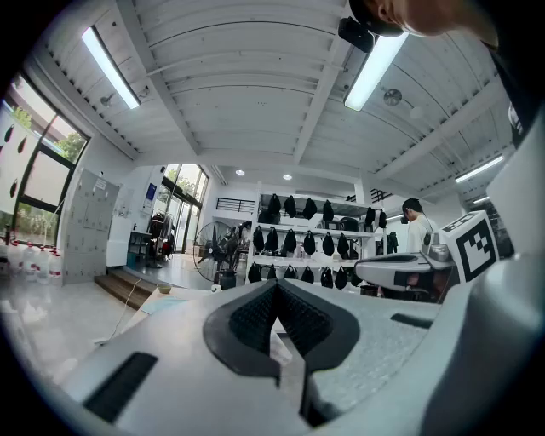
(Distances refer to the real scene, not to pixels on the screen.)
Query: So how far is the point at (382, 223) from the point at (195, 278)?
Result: 3.68 m.
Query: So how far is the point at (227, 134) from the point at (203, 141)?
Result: 0.55 m.
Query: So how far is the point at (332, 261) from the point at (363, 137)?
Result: 1.99 m.
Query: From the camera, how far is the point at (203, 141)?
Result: 2.06 m.
